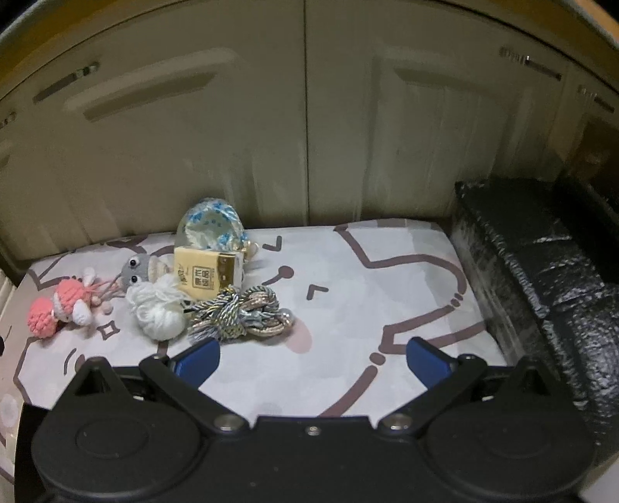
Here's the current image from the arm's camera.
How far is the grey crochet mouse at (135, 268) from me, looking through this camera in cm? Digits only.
26.8
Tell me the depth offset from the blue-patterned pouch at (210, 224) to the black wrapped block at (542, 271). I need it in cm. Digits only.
-9.1
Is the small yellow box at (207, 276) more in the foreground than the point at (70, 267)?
Yes.
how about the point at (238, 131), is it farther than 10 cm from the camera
Yes.
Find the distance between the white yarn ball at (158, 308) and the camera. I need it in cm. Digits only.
24.2
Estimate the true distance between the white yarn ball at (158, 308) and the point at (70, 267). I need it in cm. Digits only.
24.0
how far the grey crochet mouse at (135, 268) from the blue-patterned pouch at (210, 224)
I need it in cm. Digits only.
9.9
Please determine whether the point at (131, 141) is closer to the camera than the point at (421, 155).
Yes.
